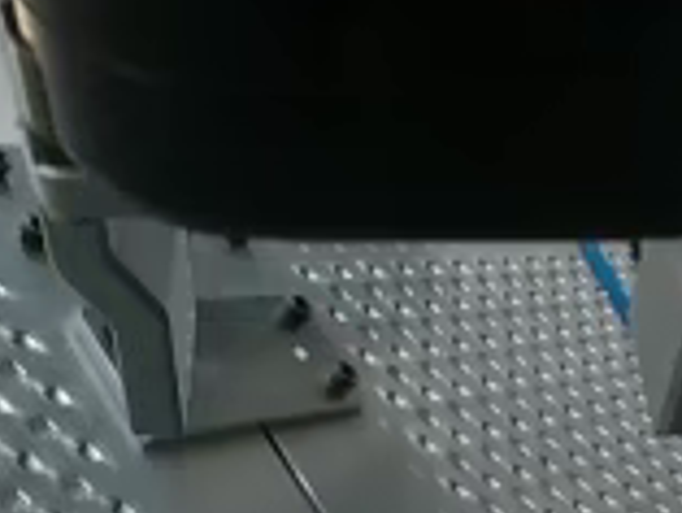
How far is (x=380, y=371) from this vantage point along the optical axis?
1.542 feet

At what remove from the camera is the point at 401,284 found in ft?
1.72

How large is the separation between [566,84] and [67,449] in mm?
290

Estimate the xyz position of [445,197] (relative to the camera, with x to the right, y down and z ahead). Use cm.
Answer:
(0.7, -0.4, 8.7)

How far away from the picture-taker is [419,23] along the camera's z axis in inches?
3.09

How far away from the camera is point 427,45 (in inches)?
3.12

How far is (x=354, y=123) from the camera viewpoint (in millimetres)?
83

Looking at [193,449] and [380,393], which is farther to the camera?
[380,393]

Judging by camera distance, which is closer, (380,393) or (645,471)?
(380,393)

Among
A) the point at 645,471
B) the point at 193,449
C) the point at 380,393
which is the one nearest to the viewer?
the point at 193,449

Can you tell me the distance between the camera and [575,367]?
561 millimetres

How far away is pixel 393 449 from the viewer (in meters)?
0.44

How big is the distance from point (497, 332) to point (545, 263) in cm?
8.6

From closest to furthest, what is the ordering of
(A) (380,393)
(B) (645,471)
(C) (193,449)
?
1. (C) (193,449)
2. (A) (380,393)
3. (B) (645,471)

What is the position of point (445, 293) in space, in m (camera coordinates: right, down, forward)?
(0.043, 0.015, 0.540)

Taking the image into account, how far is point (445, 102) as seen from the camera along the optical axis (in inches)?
3.23

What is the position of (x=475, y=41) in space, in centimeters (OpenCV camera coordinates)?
(0.8, -1.3, 7.9)

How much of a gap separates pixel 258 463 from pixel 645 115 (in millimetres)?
322

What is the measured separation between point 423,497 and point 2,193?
16.7 centimetres

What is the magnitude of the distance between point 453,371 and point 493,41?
0.43 metres

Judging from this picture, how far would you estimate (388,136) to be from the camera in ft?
0.27
